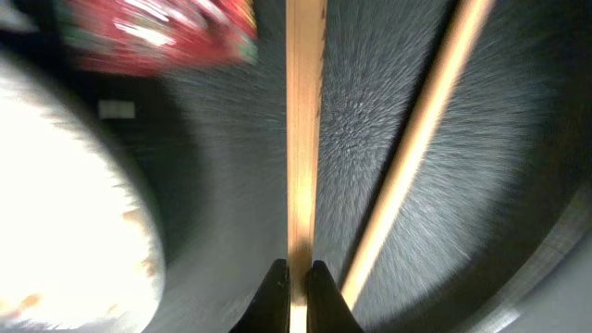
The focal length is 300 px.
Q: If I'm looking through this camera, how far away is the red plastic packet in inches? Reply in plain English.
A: In this image, the depth of the red plastic packet is roughly 3.8 inches.
